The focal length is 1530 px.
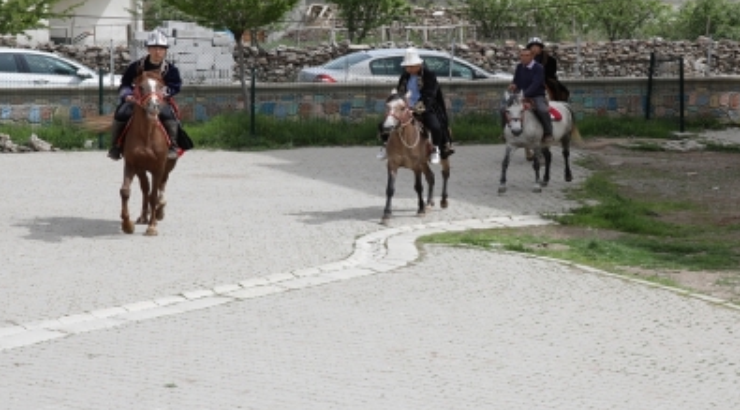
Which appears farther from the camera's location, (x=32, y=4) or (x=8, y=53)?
(x=32, y=4)

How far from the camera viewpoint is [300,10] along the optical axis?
215 feet

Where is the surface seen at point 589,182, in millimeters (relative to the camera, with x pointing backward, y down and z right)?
(-22465, -330, 3221)

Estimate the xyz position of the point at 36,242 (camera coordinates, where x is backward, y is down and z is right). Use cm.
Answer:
(-1703, 41, -367)

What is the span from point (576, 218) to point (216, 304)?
6641 mm

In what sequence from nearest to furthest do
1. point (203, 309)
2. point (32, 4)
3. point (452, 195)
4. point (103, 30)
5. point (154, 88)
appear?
point (203, 309), point (154, 88), point (452, 195), point (32, 4), point (103, 30)

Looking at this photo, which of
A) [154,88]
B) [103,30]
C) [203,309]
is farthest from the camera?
[103,30]

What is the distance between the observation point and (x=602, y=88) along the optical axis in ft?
99.7

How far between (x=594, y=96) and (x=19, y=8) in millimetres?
17721

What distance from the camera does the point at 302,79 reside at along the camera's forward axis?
1355 inches

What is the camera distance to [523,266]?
1582cm

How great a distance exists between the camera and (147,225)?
18.0m

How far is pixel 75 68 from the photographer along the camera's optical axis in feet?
105

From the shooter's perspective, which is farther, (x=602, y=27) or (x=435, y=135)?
(x=602, y=27)

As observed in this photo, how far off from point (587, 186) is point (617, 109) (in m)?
8.80

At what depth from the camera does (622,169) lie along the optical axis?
968 inches

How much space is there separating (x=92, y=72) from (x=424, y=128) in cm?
1592

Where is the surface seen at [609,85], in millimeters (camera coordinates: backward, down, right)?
(-30445, -2391, 4783)

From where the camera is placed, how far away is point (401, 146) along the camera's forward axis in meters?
18.5

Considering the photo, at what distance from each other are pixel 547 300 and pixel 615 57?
30629 millimetres

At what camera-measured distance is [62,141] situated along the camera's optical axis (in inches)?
1051

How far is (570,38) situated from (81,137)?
90.1ft

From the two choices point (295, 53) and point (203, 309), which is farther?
point (295, 53)
